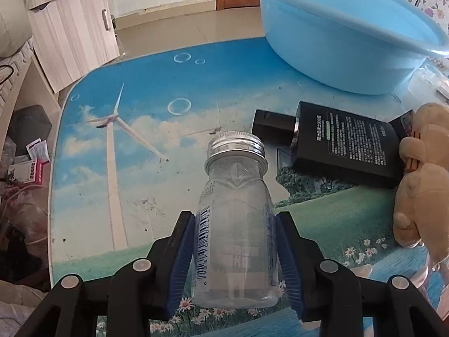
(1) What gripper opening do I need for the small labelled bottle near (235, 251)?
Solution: 3 cm
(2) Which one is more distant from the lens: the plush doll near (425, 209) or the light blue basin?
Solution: the light blue basin
